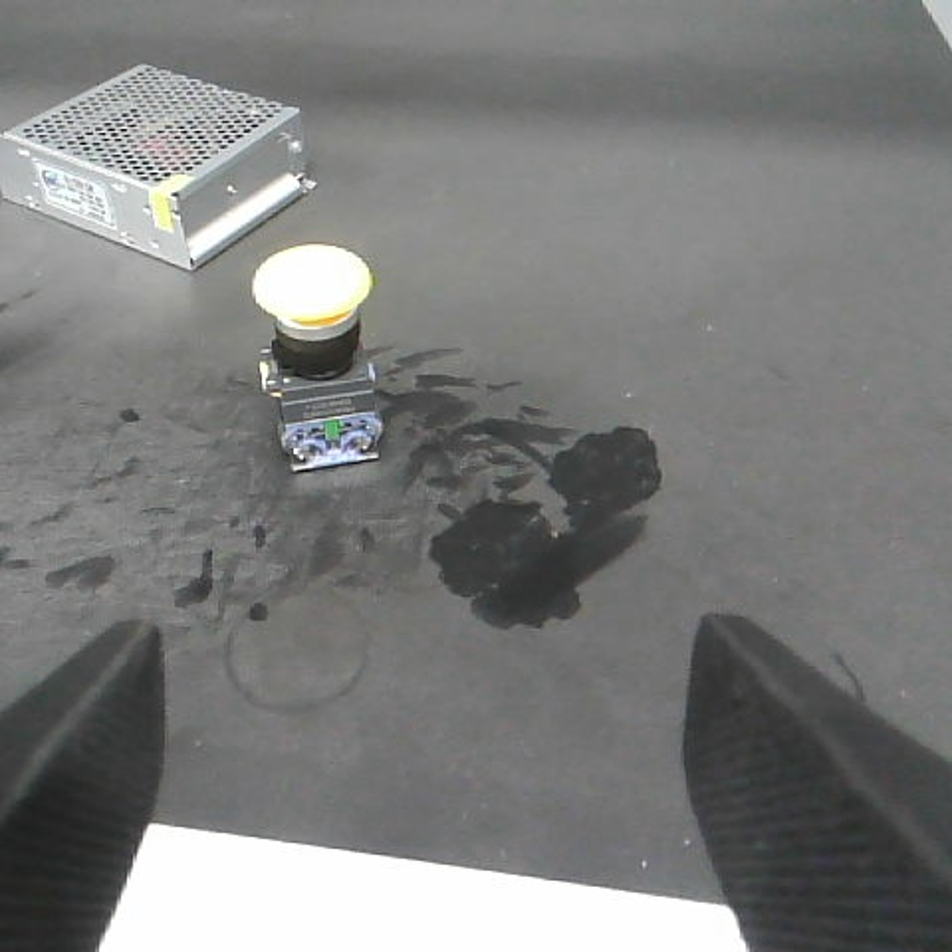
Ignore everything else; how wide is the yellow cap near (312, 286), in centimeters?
3.9 centimeters.
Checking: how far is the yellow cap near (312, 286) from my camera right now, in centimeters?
31.9 centimeters.
